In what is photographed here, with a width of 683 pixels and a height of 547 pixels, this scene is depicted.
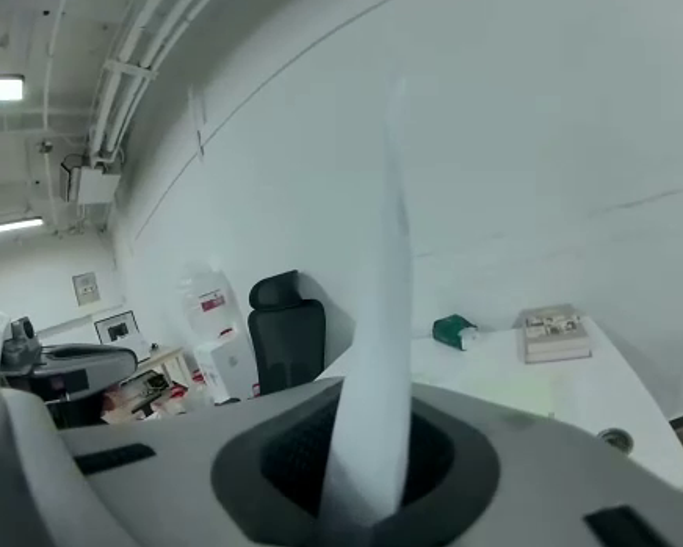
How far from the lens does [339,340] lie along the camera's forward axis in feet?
3.805

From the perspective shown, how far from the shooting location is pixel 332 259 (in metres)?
1.073

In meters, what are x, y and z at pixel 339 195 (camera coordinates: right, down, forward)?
(-0.013, -0.336, 0.986)

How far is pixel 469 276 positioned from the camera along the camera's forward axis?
30.48 inches

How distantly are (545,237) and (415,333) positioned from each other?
1.984 feet

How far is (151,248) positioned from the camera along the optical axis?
245.6 centimetres

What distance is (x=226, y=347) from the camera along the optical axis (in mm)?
1459

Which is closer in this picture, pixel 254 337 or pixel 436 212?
pixel 436 212

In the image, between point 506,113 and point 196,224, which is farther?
point 196,224

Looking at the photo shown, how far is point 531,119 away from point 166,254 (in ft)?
9.626

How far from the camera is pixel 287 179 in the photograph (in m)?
1.120

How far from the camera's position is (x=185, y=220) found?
1.799 meters

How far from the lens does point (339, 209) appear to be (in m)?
1.001

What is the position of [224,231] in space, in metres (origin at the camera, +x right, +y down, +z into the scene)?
(-0.778, -0.275, 1.492)

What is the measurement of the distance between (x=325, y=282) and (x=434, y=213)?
590mm

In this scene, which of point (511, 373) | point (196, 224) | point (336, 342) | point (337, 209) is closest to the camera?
point (511, 373)

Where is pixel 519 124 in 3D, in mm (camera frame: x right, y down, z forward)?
(577, -491, 572)

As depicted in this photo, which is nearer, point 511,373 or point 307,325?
point 511,373

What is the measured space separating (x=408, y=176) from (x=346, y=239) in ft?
1.195

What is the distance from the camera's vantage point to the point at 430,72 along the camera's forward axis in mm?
676

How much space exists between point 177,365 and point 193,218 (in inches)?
72.85

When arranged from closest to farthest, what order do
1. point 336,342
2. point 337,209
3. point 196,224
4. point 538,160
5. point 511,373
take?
1. point 511,373
2. point 538,160
3. point 337,209
4. point 336,342
5. point 196,224

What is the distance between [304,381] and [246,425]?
1.136m
